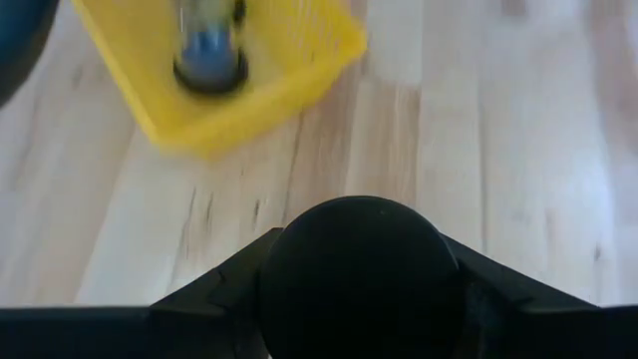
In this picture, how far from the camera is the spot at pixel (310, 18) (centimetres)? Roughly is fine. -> 19 centimetres
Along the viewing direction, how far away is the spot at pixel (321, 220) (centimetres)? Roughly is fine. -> 8 centimetres
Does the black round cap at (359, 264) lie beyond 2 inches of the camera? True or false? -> true
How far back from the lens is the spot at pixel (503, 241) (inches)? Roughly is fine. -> 8 inches
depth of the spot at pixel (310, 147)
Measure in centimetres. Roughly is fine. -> 20 centimetres
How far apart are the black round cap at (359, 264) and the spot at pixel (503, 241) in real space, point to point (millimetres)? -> 164 millimetres
